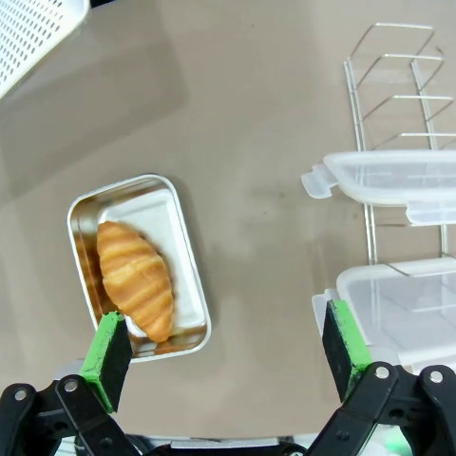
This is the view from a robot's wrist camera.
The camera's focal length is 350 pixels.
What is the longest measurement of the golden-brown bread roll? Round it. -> 5 inches
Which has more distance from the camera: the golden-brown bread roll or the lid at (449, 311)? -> The golden-brown bread roll
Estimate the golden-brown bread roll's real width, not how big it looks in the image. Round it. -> 3 inches
